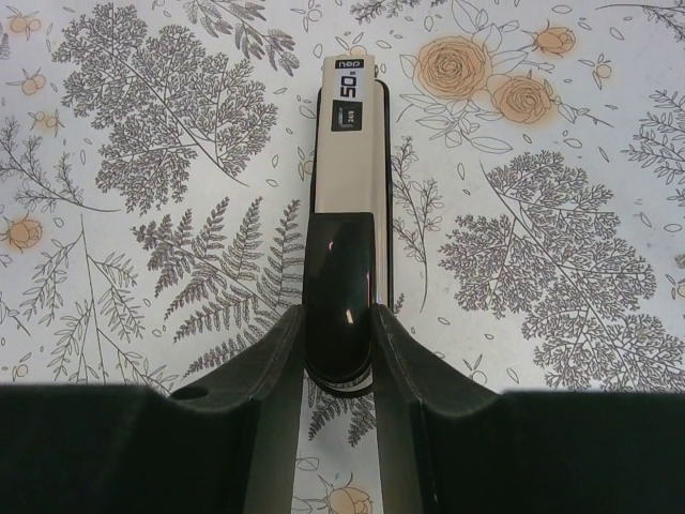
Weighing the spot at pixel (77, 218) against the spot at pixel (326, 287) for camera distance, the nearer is the spot at pixel (326, 287).
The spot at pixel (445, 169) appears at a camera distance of 21.1 centimetres.
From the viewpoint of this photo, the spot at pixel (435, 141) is 21.5 centimetres away.
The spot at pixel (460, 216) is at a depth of 20.5 centimetres.
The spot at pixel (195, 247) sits 21.6 centimetres from the camera.
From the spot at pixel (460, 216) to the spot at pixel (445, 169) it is 2.6 centimetres.
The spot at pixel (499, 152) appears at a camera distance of 21.0 centimetres.
